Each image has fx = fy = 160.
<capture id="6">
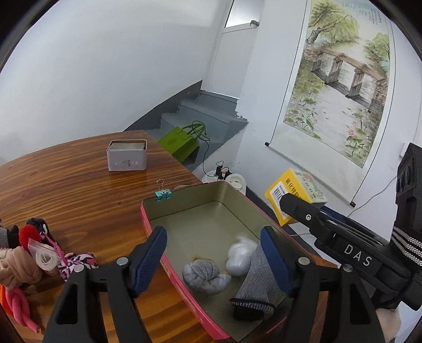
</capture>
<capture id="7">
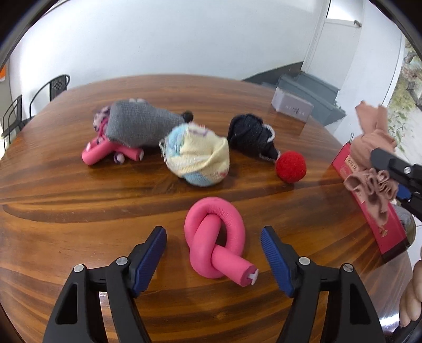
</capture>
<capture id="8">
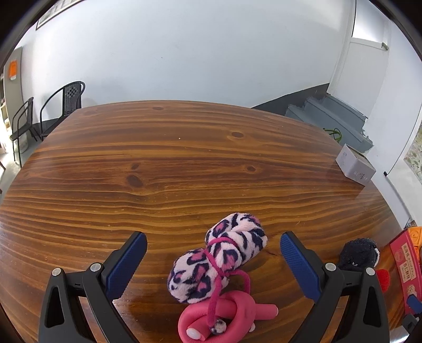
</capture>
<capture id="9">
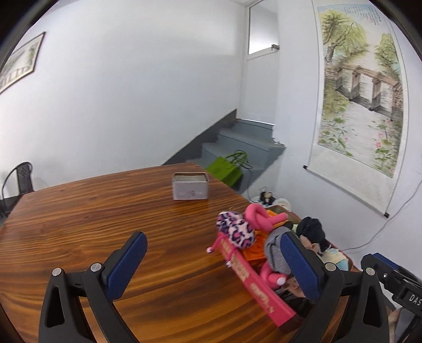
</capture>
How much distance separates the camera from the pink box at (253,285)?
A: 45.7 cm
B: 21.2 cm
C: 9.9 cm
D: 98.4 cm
B
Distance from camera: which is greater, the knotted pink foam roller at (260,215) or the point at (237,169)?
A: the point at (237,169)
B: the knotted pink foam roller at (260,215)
A
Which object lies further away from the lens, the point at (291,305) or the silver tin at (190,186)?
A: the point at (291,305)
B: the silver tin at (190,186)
B
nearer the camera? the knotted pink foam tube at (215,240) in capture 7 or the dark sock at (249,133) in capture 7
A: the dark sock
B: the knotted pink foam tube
B
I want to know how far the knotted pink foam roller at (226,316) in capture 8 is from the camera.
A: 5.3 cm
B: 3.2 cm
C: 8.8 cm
C
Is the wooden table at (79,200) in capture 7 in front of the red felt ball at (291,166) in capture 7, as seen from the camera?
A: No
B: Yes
B
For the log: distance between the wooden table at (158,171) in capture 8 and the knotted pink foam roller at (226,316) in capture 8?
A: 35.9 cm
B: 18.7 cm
B
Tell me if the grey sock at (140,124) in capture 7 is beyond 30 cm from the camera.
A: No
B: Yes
A
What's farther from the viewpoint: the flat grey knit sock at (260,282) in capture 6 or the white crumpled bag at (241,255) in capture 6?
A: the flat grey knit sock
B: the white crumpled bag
B
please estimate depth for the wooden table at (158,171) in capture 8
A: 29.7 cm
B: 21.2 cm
B
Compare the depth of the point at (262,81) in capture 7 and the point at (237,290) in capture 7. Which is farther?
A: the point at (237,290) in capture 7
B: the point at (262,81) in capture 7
B
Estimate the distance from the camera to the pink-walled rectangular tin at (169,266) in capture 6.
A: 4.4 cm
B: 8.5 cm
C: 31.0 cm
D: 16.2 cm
D
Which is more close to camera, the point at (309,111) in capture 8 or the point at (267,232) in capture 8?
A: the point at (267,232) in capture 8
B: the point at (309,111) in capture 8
A
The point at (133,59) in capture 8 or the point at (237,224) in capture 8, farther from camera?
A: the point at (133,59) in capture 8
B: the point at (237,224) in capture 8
A
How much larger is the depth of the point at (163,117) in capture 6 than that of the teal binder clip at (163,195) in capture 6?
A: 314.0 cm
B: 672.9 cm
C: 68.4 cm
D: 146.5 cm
D
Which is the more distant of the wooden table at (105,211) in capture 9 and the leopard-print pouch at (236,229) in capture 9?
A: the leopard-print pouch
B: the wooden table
B
